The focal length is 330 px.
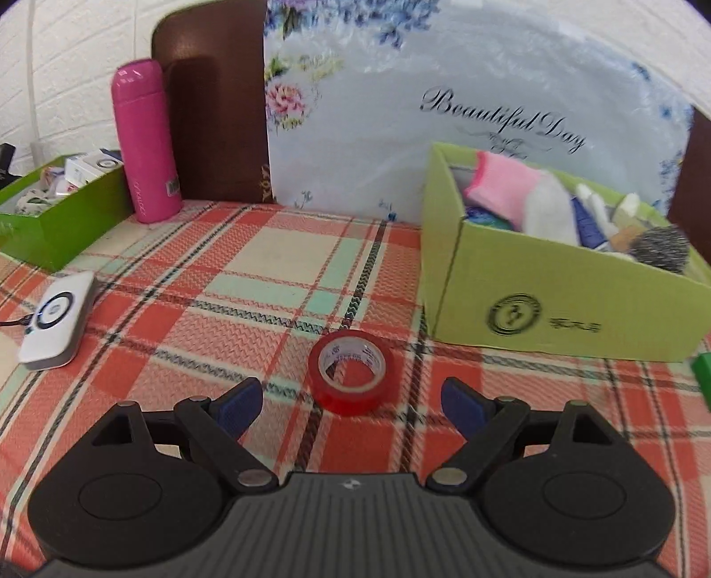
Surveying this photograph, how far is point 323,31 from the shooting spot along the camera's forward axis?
0.761 ft

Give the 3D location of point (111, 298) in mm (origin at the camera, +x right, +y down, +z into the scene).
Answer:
(-195, -3, 219)

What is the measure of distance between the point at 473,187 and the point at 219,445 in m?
0.234

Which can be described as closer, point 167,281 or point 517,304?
point 517,304

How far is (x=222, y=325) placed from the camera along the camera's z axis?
0.209m

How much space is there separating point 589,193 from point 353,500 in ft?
1.040

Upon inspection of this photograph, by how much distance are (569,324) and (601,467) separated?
6.42 inches

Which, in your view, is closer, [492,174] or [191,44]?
[492,174]

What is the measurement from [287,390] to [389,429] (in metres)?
0.060

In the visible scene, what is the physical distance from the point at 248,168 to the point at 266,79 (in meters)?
0.107

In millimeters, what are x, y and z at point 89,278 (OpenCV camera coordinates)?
(-218, -19, 212)

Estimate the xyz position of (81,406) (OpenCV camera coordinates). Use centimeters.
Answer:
(-16.7, 6.5, 14.7)

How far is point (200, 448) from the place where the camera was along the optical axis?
0.067 m

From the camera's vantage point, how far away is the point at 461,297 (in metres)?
0.179

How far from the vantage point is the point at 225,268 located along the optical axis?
0.256 metres

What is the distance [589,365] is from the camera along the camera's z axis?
0.194 m

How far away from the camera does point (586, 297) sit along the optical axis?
0.538 ft

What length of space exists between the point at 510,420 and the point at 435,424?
9.3 cm

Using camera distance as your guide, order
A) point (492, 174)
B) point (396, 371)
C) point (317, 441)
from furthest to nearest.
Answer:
point (492, 174) → point (396, 371) → point (317, 441)

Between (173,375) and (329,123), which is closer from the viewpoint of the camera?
(173,375)

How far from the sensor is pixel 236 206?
1.152ft

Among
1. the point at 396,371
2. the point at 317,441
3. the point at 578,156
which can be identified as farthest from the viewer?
the point at 578,156

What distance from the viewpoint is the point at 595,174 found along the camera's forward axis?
25.8cm
